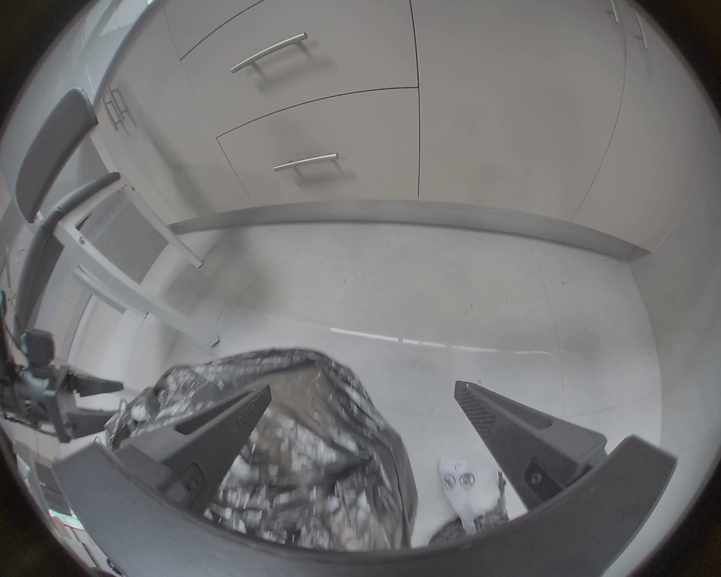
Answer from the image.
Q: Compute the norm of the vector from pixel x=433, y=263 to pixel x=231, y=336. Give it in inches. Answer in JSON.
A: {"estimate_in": 20.2}
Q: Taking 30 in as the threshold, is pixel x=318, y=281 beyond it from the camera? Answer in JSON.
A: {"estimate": false}
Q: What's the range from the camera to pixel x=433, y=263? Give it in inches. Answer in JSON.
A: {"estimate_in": 17.2}
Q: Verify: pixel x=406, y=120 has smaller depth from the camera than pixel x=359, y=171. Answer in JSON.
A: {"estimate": true}
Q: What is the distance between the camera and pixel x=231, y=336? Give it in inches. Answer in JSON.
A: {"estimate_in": 16.3}
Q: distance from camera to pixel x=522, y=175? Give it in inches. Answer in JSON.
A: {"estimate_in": 10.8}
